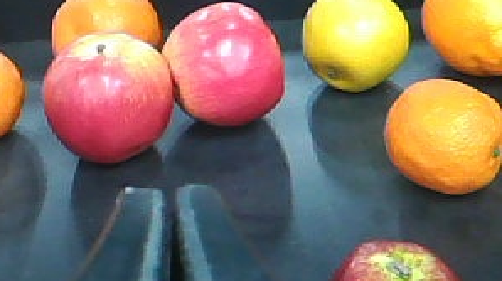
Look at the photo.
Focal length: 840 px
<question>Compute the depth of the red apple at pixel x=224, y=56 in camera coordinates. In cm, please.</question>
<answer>59.3 centimeters</answer>
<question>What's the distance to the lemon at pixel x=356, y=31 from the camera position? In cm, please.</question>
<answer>63.1 centimeters</answer>
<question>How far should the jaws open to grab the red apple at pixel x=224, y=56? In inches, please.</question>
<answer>3.1 inches</answer>
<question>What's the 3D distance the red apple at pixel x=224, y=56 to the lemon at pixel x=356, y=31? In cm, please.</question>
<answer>11.0 centimeters</answer>
